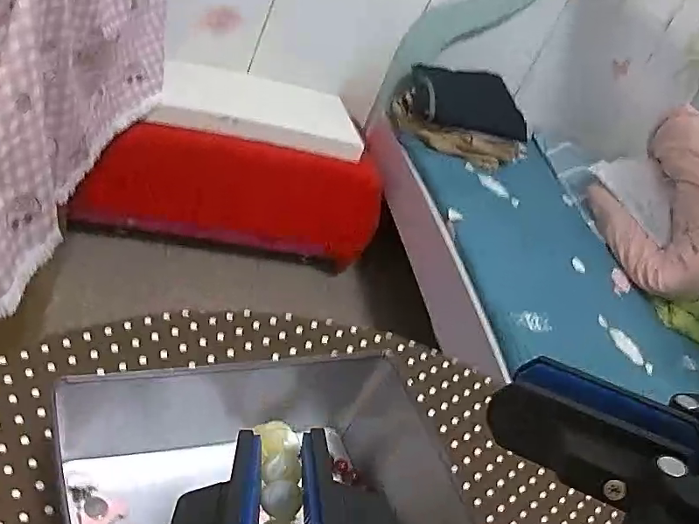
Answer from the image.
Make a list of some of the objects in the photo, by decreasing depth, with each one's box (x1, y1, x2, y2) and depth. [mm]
1. folded dark clothes: [410, 65, 528, 143], 1265 mm
2. red storage bench: [67, 122, 382, 269], 1212 mm
3. white flat box: [147, 61, 365, 163], 1204 mm

